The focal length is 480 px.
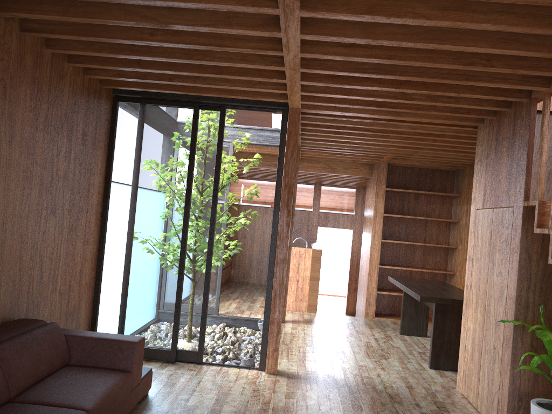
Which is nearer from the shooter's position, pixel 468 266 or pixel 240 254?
pixel 468 266

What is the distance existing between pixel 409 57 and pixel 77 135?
2.48 metres

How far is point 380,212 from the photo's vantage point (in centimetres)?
699

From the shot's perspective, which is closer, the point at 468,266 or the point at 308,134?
the point at 468,266

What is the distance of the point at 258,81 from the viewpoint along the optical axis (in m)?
3.62

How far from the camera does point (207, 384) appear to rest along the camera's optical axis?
12.2 feet

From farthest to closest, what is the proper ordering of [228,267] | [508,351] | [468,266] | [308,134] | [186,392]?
[228,267] → [308,134] → [468,266] → [186,392] → [508,351]

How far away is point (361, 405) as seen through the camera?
11.7 feet

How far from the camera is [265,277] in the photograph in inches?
376

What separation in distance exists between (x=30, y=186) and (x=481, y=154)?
11.4 ft

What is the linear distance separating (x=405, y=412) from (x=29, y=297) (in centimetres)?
275

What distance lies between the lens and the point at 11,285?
2953 mm

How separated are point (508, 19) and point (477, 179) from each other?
212 centimetres

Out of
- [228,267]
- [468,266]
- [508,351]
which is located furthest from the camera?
[228,267]

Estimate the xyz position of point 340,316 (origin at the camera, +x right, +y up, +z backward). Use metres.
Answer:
(0.82, -1.55, -6.95)

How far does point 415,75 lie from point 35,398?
2.83 m

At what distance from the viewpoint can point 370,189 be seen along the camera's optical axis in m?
7.56

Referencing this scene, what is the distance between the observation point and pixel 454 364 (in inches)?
183

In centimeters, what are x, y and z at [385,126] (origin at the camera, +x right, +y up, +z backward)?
(98, 80, -461)

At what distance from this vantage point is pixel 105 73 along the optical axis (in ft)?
12.0

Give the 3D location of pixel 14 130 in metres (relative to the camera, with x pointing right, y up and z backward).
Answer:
(-1.60, 0.47, -2.85)

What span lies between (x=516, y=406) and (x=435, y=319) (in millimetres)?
1512

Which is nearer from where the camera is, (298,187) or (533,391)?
(533,391)
